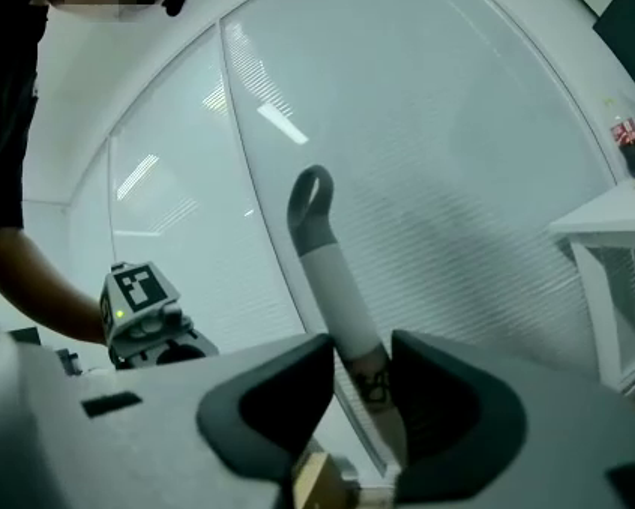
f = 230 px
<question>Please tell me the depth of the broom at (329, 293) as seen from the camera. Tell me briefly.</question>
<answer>Approximately 10.7 cm.</answer>
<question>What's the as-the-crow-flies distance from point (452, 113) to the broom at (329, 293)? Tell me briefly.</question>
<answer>Approximately 72.5 cm.</answer>
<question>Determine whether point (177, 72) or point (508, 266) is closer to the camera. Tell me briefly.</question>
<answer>Point (508, 266).</answer>
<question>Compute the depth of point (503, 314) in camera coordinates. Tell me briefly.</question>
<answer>About 52.2 cm.</answer>
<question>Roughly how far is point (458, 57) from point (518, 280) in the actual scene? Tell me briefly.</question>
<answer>It's about 75.6 cm.</answer>
